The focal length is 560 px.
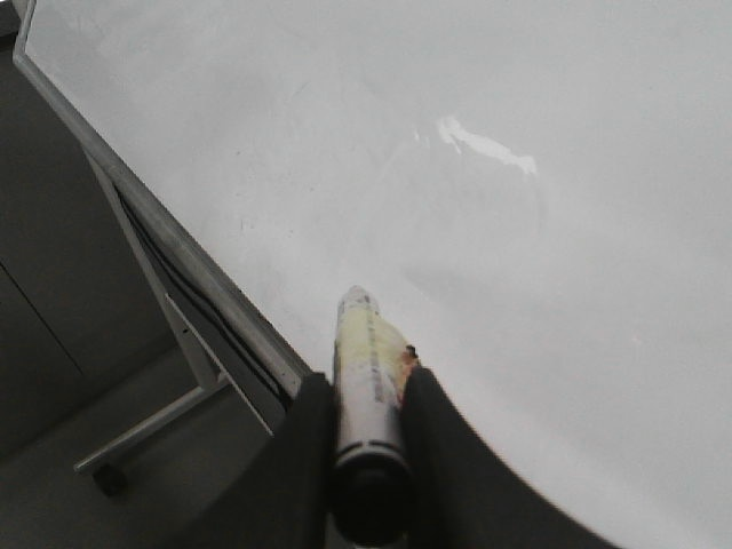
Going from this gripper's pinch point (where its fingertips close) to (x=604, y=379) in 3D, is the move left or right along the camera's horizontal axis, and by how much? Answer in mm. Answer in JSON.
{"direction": "right", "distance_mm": 83}

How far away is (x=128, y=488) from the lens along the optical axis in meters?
1.16

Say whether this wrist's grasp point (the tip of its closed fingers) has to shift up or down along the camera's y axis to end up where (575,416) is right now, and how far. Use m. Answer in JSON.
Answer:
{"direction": "down", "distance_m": 0.025}

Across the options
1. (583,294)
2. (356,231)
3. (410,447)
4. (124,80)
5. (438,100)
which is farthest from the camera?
(124,80)

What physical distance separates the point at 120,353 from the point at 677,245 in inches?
49.39

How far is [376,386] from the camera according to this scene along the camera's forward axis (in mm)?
109

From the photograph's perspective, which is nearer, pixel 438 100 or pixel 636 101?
pixel 636 101

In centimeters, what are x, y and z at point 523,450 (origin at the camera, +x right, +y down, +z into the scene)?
(6.0, 7.4, 22.2)

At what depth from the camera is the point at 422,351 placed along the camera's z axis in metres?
0.26

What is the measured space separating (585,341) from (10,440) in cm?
134.9

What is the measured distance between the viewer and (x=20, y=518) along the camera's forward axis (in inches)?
44.42

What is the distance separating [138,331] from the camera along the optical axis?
123.2 centimetres

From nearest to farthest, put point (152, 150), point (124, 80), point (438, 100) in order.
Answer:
point (438, 100) < point (152, 150) < point (124, 80)

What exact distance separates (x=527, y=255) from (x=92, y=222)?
95.6 cm

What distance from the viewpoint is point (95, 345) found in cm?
118.4

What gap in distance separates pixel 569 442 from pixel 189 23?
356mm

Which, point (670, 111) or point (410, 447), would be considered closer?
point (410, 447)

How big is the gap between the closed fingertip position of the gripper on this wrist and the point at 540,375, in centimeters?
12.1

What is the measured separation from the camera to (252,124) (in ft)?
1.12

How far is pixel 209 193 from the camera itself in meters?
0.37

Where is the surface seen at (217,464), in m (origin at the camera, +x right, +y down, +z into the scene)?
(-0.320, 0.424, 1.180)

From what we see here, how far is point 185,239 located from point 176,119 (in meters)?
0.09

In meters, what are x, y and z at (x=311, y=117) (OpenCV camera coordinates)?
(-0.032, -0.080, 0.307)

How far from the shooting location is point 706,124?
18.6cm

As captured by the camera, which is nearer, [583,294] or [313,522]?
[313,522]

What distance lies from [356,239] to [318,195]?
3.7 centimetres

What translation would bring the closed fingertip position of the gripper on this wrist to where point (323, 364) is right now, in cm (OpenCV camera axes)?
(-2.6, 2.2, 17.9)
